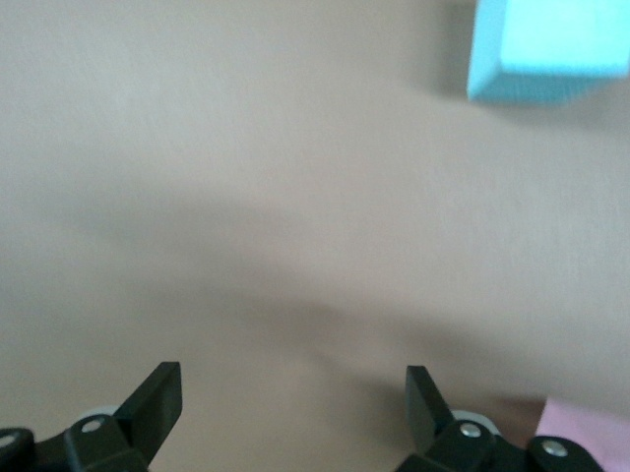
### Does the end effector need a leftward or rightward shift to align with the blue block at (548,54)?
right

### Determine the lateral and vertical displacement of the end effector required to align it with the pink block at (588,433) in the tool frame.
right by 0.189 metres; down by 0.073 metres

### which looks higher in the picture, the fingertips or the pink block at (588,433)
the fingertips

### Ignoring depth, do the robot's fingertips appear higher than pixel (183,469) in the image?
yes

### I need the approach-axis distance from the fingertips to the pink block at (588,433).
0.081 metres

